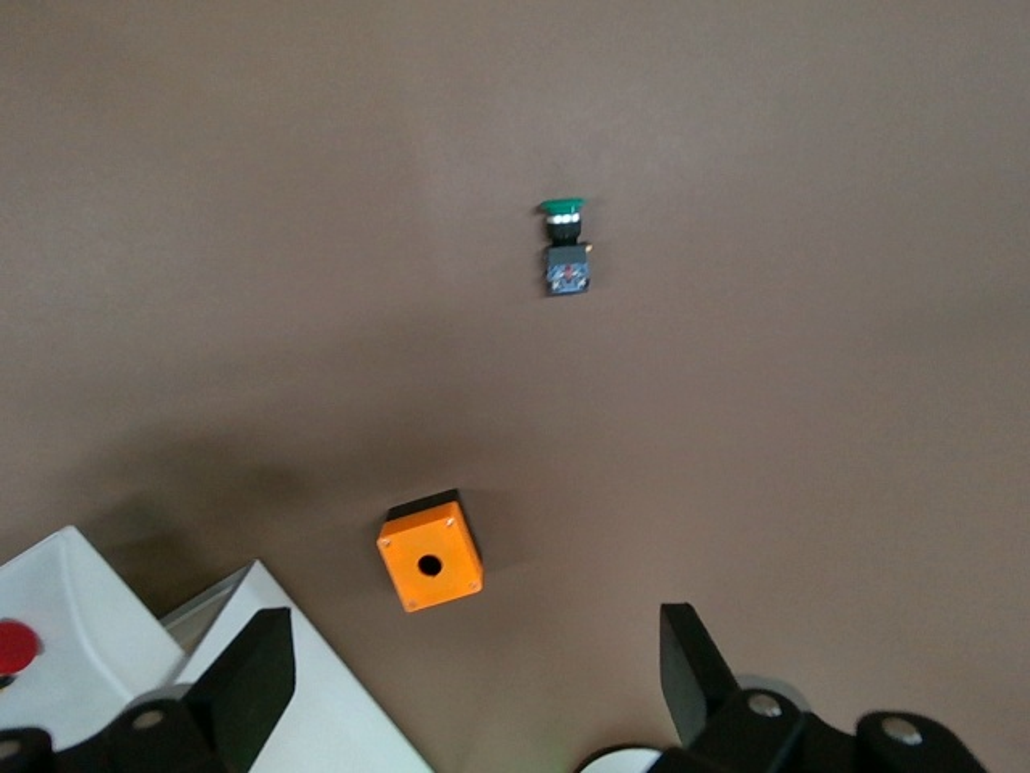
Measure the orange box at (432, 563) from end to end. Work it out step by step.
True size ≈ 9.3 cm
Endpoints: (413, 503), (445, 601)
Size in pixels = √((445 - 413)² + (601 - 503)²) = 103 px
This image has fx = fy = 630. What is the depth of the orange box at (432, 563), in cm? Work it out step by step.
Depth = focal length · true size / size in pixels = 630 · 9.3 / 103 = 56.9 cm
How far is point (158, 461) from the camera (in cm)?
58.3
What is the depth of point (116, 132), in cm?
51.0
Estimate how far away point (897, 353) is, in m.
0.58
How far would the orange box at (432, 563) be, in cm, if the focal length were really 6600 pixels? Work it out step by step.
Depth = focal length · true size / size in pixels = 6600 · 9.3 / 103 = 595.9 cm
